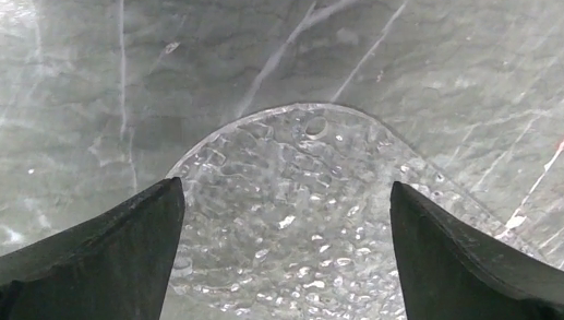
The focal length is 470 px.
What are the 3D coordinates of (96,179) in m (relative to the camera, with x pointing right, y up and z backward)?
(-0.065, -0.007, -0.170)

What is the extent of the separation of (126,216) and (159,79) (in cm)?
5.8

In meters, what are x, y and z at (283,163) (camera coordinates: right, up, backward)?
(0.001, -0.001, -0.189)

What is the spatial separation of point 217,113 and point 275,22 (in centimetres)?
3.8

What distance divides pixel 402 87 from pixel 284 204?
0.229ft

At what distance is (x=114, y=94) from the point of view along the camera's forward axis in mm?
152

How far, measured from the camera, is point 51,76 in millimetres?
143

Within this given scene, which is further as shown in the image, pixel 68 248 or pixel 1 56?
pixel 1 56

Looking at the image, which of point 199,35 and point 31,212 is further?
point 31,212

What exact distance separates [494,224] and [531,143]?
57 millimetres

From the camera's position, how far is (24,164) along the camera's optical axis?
158mm

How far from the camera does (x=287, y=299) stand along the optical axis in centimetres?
24.9

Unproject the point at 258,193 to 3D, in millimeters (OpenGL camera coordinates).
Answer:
(-10, -14, -196)

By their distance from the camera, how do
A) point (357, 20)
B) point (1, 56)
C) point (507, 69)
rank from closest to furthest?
point (1, 56), point (357, 20), point (507, 69)

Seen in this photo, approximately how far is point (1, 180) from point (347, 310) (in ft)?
0.62

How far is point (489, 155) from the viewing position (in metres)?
0.22

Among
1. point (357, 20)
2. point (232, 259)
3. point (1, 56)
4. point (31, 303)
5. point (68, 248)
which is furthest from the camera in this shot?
point (232, 259)

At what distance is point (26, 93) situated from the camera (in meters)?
0.14

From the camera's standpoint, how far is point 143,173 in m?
0.17

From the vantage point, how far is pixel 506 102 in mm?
204

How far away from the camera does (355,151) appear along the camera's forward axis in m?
0.20

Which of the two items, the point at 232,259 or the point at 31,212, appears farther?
the point at 232,259

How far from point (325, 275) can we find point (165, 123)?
0.409ft
